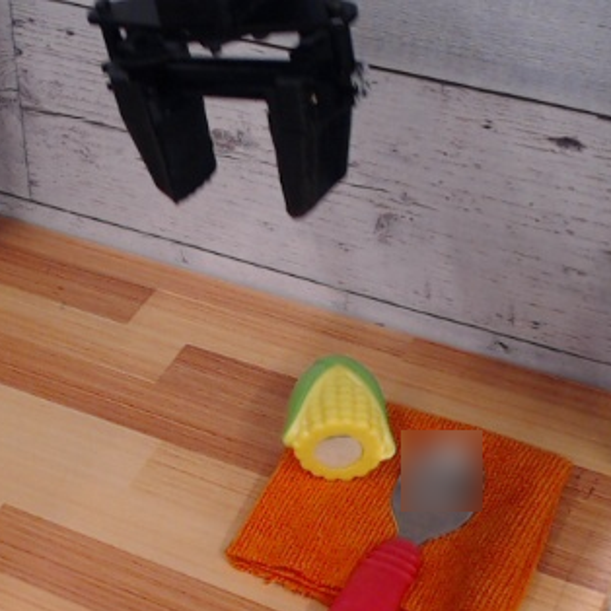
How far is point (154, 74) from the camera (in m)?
0.405
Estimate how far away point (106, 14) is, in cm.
40.2
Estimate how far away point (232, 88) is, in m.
0.389
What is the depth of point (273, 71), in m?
0.377
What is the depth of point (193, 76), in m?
0.396
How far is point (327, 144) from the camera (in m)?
0.396
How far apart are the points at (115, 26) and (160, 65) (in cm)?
2.0
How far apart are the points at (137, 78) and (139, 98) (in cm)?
0.7
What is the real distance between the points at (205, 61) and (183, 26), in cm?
2.3
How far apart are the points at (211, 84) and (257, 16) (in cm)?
3.3
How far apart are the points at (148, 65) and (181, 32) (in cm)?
3.5
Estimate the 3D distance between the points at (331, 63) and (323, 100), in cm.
1.2
